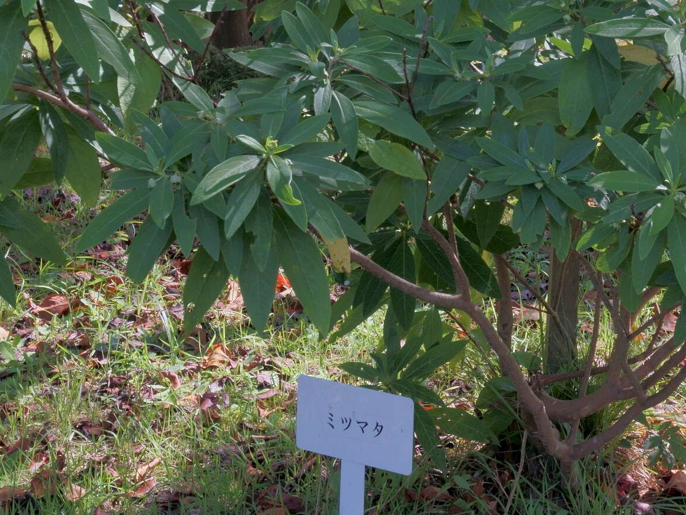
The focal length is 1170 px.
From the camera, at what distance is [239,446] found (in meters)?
3.12

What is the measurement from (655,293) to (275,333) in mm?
1379

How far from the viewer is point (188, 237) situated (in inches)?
65.2

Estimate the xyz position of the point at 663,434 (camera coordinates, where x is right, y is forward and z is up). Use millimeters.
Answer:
(822, 2963, -456)

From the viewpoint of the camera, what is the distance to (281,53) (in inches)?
69.5

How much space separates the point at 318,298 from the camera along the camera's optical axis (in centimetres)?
168

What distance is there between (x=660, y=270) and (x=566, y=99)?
0.39 meters

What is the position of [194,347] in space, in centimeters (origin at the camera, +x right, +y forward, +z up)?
(-44, 369, -27)

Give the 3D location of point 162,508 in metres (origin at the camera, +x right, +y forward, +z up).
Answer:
(-0.42, 2.92, -0.60)

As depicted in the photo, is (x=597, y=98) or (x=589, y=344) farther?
(x=589, y=344)

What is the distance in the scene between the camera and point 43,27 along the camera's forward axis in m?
1.91

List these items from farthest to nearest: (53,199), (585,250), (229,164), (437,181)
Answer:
(53,199), (585,250), (437,181), (229,164)

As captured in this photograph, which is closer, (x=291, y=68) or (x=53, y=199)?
(x=291, y=68)

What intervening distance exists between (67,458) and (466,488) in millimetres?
1035

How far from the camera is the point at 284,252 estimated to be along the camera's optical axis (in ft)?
5.58

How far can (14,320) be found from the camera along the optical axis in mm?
3885

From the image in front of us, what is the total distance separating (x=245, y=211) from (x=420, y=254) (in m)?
0.86

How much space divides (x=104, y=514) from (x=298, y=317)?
3.45 ft

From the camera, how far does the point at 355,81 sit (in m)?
1.79

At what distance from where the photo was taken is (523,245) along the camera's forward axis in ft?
6.82

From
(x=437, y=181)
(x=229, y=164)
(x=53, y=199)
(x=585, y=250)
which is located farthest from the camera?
(x=53, y=199)

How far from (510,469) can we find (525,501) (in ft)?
0.54
